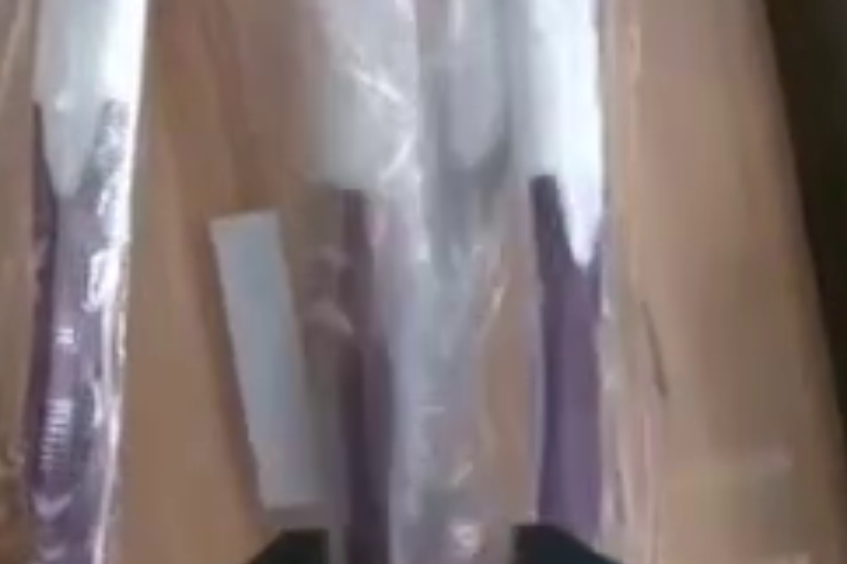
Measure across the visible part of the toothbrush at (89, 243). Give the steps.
True size ≈ 1.2 cm
Opposite edges: (37, 239), (128, 246)
Size in pixels = √((128 − 37)² + (246 − 239)²) = 91 px
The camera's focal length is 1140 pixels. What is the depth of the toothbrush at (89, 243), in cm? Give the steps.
Distance from the camera = focal length × true size / size in pixels = 1140 × 1.2 / 91 = 15.0 cm
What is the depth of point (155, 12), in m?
0.146
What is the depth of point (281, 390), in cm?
15.0
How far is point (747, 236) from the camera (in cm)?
17.0
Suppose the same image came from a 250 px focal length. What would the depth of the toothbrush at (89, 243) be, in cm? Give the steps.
Distance from the camera = focal length × true size / size in pixels = 250 × 1.2 / 91 = 3.3 cm
